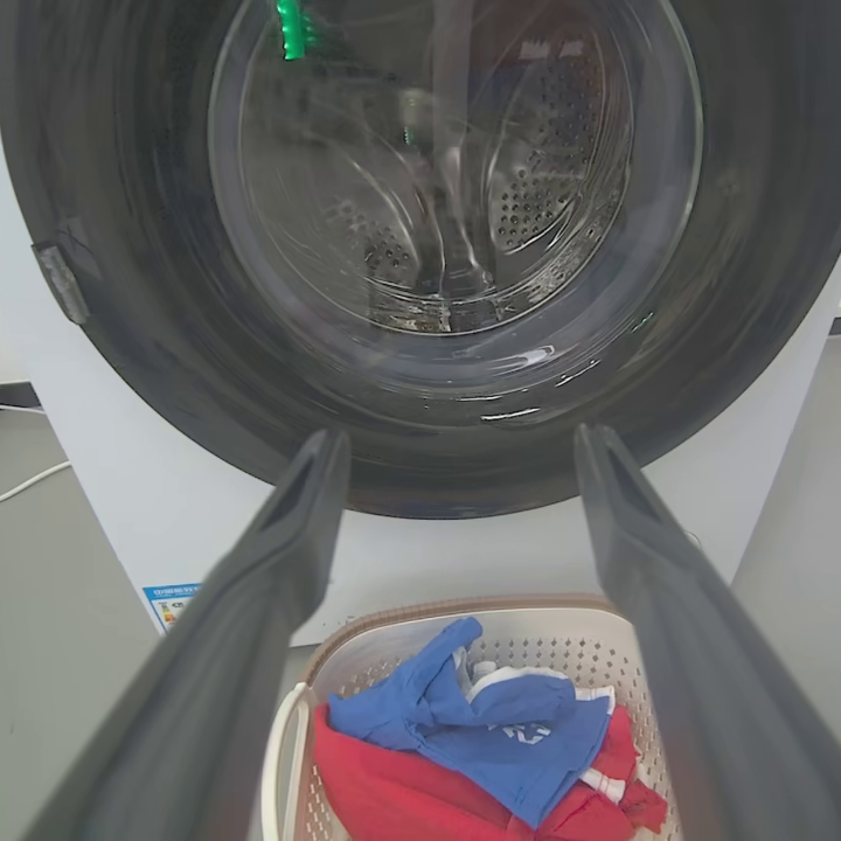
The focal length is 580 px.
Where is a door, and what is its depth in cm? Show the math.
Position in the image: (130, 293)
Edges: (39, 259), (832, 259)
Span in pixels = 832 - 39 = 793 px
Physical span: about 47.7 cm
Depth = focal length * physical span / span in pixels = 580 * 47.7 / 793 = 34.9 cm
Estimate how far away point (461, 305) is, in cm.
45.9
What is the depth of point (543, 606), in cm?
49.6
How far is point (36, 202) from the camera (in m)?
0.302
